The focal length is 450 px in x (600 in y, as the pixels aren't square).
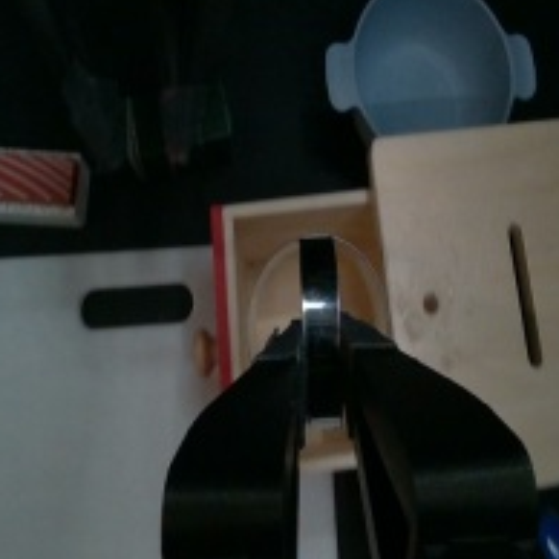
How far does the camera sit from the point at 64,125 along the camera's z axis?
0.381 meters

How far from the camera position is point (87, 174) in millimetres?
370

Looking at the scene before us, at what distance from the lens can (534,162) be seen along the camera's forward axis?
0.897 feet

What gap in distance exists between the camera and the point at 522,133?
27.7 centimetres

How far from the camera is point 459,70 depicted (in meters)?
0.381

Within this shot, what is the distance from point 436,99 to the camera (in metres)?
0.383
